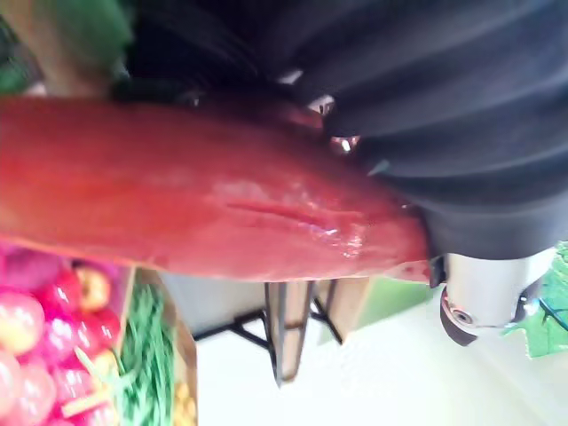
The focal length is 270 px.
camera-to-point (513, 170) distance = 3.0 inches
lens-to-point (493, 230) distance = 3.9 inches
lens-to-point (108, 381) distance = 14.9 inches
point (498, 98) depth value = 2.4 inches
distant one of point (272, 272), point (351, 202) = point (272, 272)
